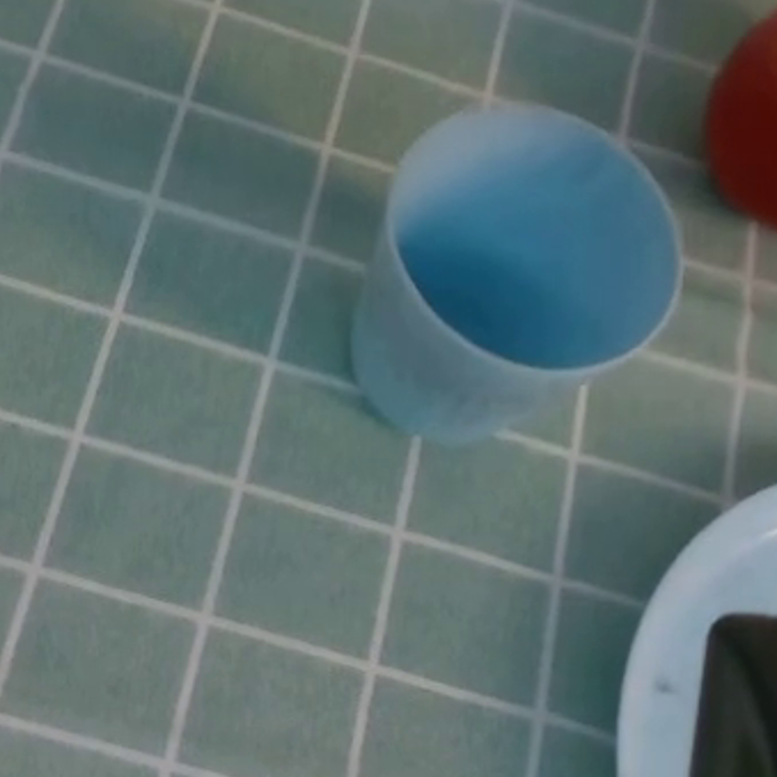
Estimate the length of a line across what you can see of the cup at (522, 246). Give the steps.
True span ~ 10.3 cm
Endpoints: (351, 348), (647, 173)
Apparent span = sqrt((647 - 351)**2 + (348 - 173)**2) = 344 px
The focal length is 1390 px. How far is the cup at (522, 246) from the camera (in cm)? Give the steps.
Depth = focal length * true span / apparent span = 1390 * 10.3 / 344 = 41.6 cm
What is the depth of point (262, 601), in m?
0.413
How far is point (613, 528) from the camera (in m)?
0.443
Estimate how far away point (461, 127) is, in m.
0.392
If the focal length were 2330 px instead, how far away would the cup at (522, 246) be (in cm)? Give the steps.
Depth = focal length * true span / apparent span = 2330 * 10.3 / 344 = 69.8 cm
